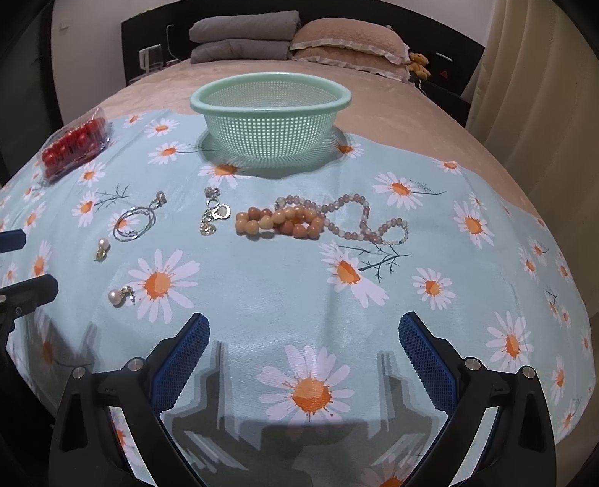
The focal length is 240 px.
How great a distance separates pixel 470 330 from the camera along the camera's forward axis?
144mm

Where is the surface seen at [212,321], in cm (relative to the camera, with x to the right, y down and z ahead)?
(-5.8, 5.2, 14.3)

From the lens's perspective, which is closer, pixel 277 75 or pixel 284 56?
pixel 277 75

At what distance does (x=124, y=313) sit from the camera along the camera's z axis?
0.437 feet

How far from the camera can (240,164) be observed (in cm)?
26.1

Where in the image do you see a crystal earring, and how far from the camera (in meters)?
(214,216), 0.209 meters

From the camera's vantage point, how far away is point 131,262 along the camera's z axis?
16.3cm

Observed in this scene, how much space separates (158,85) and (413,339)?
38.24 inches

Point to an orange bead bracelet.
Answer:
(279, 222)

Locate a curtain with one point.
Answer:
(531,71)

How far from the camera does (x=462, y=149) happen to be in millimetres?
415

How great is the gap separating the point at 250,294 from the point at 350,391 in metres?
0.095

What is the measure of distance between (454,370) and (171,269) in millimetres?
187

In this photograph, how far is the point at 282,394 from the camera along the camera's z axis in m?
0.120

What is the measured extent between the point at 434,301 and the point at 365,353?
0.075 metres

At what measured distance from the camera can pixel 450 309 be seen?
159mm

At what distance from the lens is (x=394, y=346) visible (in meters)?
0.143

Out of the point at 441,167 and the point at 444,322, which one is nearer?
the point at 444,322

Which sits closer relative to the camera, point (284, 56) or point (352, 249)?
point (352, 249)

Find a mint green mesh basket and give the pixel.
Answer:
[271, 113]

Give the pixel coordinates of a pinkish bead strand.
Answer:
(363,220)

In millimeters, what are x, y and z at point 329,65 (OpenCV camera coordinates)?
(164, -1002, 1036)
